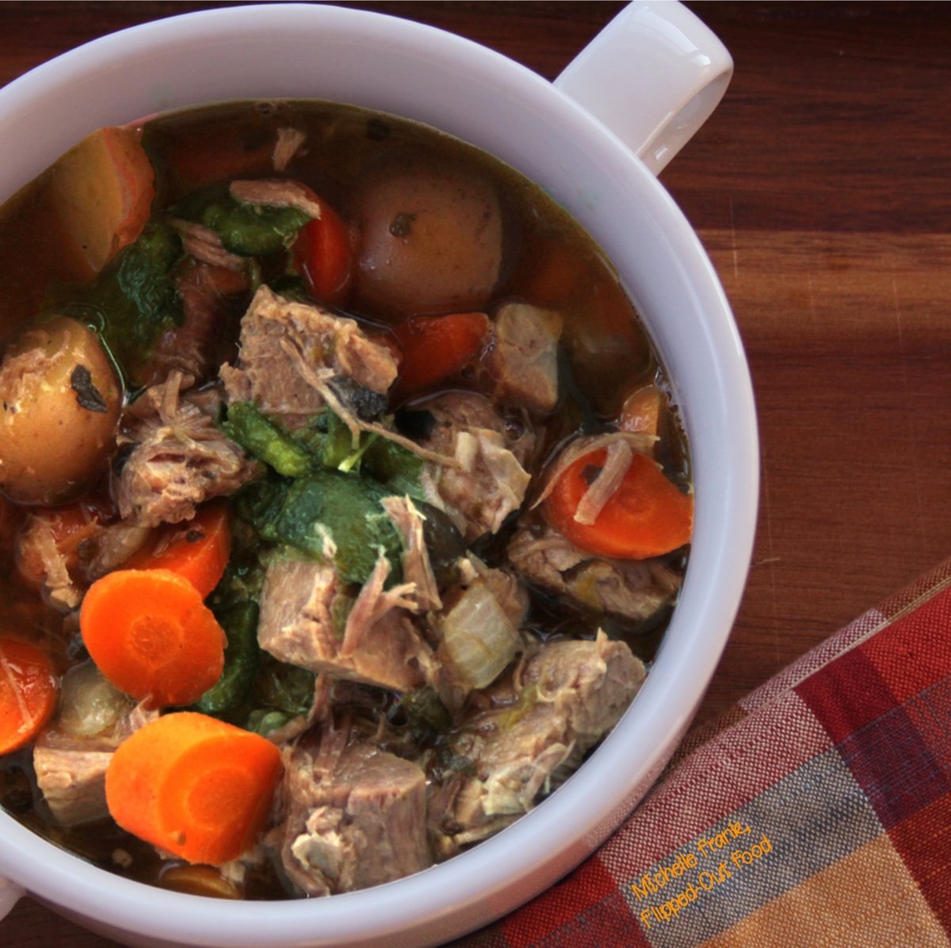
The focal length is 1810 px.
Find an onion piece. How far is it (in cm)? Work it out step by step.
Position in the image: (479, 637)
Edge pixels: (475, 584), (483, 687)
Size in the image = sqrt((483 - 475)^2 + (687 - 584)^2) = 103 px
Real size: about 1.7 cm
Distance from the camera = focal length * real size / size in the image = 1810 * 1.7 / 103 = 29.9 cm
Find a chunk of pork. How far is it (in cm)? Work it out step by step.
Position in the image: (536, 736)
Edge pixels: (438, 837), (623, 643)
Size in the image = sqrt((623 - 438)^2 + (837 - 643)^2) = 268 px
Real size: about 4.3 cm
Distance from the camera = focal length * real size / size in the image = 1810 * 4.3 / 268 = 29.0 cm
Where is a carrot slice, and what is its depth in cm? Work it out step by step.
Position in the image: (193, 786)
Edge pixels: (105, 778), (273, 793)
Size in the image = sqrt((273 - 105)^2 + (793 - 778)^2) = 169 px
Real size: about 2.7 cm
Distance from the camera = focal length * real size / size in the image = 1810 * 2.7 / 169 = 28.9 cm
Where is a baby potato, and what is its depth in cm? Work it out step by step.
Position in the image: (426, 241)
Edge pixels: (369, 308), (483, 179)
Size in the image = sqrt((483 - 369)^2 + (308 - 179)^2) = 172 px
Real size: about 3.0 cm
Distance from the camera = focal length * real size / size in the image = 1810 * 3.0 / 172 = 31.6 cm
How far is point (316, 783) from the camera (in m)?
0.29
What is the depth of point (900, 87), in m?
0.35
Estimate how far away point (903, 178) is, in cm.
35.0
